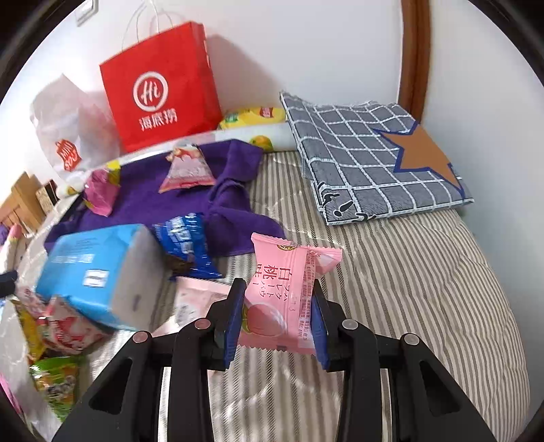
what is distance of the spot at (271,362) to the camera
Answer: Roughly 126 mm.
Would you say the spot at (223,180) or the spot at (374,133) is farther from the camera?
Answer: The spot at (374,133).
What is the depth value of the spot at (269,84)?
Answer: Roughly 390 mm.
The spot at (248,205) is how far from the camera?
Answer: Roughly 223 mm.
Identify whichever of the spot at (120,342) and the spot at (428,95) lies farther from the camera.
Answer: The spot at (428,95).
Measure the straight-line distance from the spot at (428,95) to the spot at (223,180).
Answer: Roughly 501 mm.
